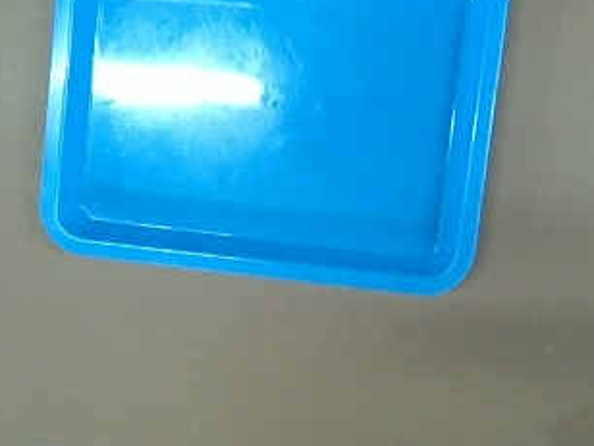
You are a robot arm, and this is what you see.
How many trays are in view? There is one tray in view.
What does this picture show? It shows part of an empty, shiny blue tray with rounded corners resting on a plain grayish-brown surface.
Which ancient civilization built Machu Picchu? Machu Picchu was built by the Inca.
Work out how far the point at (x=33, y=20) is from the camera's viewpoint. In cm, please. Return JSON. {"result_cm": 58.8}
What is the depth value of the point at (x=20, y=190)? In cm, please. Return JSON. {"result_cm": 60.3}
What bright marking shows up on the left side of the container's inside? A white streak of reflected light
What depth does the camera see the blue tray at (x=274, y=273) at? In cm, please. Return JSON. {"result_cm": 57.4}
